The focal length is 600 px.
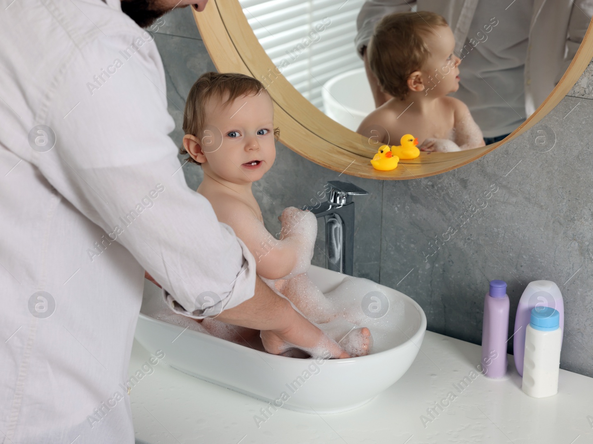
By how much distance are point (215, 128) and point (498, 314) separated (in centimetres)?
60

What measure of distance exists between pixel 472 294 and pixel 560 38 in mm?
497

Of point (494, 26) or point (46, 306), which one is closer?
point (46, 306)

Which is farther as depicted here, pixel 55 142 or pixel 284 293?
pixel 284 293

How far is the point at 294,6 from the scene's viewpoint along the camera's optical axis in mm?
1335

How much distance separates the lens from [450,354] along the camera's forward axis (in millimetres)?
1176

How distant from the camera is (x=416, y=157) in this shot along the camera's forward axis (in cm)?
120

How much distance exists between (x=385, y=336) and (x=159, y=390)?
0.42 meters

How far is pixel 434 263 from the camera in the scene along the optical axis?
122 cm

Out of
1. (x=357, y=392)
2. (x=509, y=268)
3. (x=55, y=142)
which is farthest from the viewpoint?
(x=509, y=268)

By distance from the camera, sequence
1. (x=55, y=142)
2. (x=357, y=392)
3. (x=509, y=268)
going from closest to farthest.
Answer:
(x=55, y=142)
(x=357, y=392)
(x=509, y=268)

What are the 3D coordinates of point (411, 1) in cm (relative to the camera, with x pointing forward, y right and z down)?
(114, 22, -42)

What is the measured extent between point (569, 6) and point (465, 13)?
7.7 inches

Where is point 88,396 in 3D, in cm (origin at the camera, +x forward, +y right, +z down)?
(71, -24, 21)

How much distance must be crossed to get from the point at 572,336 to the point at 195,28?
1.02 m

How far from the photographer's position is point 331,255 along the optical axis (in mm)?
1216

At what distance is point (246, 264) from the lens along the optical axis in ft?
2.33

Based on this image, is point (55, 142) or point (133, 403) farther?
point (133, 403)

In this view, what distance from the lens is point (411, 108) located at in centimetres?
120

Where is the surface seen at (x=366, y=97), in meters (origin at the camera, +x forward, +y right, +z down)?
(1.27, 0.15, -0.26)

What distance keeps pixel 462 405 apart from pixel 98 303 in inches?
25.3

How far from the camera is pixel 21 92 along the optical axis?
569 millimetres

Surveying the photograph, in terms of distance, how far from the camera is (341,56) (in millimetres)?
1292
